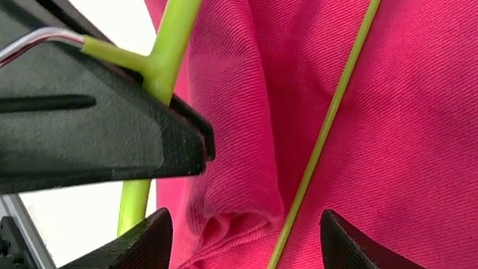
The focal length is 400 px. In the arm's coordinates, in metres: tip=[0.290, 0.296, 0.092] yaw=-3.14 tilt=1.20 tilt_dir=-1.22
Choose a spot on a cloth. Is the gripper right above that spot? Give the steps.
Cloth: at (447, 162)
Going straight down, the gripper lands at: (267, 222)
Gap right in the image ≈ 0.057 m
Gap up in the image ≈ 0.024 m
Image right, in the arm's axes = (cos(yaw), sin(yaw)) = (cos(-3.14), sin(-3.14)) = (-1.000, -0.002)
Image up, in the arm's axes = (-sin(yaw), cos(yaw)) = (0.002, -1.000)
Move = gap right × image right + gap up × image up = 0.057 × (-1.000, -0.002) + 0.024 × (0.002, -1.000) = (-0.057, -0.024) m
Target = tip + move = (0.290, 0.296) + (-0.057, -0.024) = (0.233, 0.272) m
Length of the move = √((-0.057)² + (-0.024)²) = 0.062 m
Lined up (within 0.02 m)? 0.062 ≥ 0.02, so no
